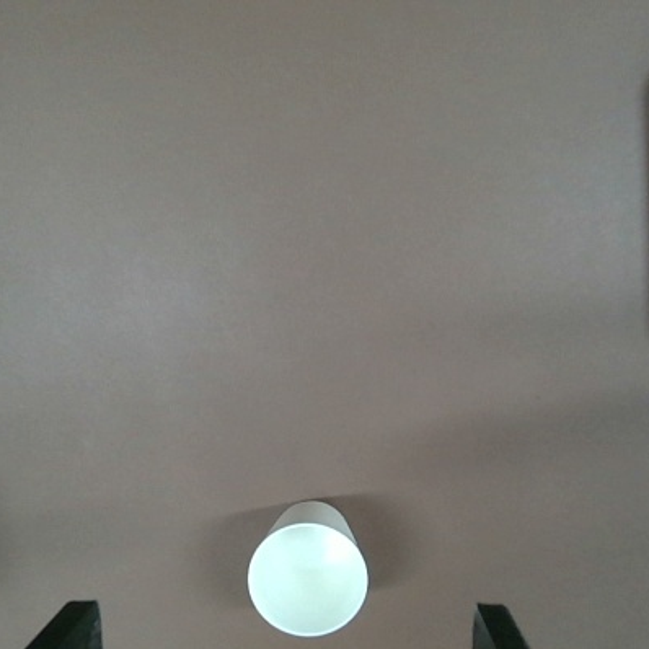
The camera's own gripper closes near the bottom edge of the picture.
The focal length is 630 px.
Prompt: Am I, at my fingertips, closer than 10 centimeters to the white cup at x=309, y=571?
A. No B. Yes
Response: A

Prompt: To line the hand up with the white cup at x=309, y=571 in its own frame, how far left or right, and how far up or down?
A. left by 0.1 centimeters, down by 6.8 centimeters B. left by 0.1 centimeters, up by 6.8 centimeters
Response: A

